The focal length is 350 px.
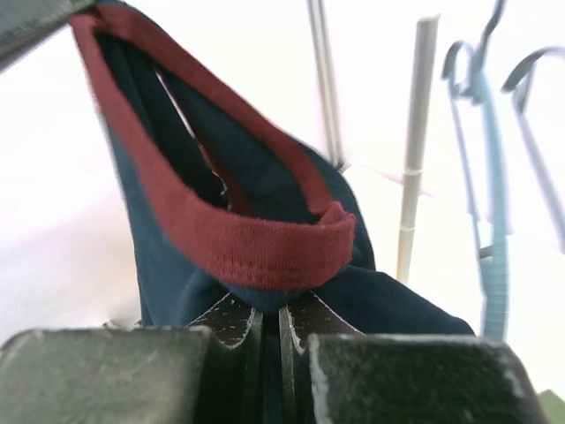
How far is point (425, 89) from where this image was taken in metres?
0.325

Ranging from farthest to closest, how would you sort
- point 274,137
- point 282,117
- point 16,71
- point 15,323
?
1. point 282,117
2. point 15,323
3. point 16,71
4. point 274,137

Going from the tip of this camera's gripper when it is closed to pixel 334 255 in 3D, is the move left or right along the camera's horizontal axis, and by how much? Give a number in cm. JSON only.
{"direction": "right", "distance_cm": 2.0}

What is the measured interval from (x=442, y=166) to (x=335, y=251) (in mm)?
750

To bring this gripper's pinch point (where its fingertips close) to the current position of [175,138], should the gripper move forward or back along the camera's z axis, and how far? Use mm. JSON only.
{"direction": "forward", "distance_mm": 57}

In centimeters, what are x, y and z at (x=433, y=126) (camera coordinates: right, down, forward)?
(31.9, -18.6, 72.5)

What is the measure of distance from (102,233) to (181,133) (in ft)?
1.838

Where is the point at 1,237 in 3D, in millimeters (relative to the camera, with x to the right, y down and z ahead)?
(-465, 37, 565)

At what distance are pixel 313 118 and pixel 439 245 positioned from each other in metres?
0.440

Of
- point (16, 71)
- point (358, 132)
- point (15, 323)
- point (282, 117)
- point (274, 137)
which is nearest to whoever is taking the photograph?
point (274, 137)

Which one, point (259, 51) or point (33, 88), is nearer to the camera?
point (33, 88)

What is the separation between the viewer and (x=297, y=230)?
0.099 meters

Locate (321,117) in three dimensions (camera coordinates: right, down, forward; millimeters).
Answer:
(106, -262, 927)

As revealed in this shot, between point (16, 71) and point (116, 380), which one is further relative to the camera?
point (16, 71)

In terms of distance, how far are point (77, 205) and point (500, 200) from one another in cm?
65.2

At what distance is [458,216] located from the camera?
78.7 centimetres

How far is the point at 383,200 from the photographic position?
876 mm

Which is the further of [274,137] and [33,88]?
[33,88]

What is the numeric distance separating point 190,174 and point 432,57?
0.242 metres

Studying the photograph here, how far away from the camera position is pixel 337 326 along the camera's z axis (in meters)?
0.078

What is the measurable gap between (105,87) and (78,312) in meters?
0.718

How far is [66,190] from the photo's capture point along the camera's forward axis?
59.9 cm

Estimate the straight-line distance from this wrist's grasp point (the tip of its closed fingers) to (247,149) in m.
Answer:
0.088

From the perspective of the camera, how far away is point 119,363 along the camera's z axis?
0.032m

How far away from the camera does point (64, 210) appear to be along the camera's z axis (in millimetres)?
612

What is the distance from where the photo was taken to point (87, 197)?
2.058 feet

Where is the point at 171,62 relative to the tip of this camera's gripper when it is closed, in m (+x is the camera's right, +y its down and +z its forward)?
(-0.061, -0.110, 0.052)
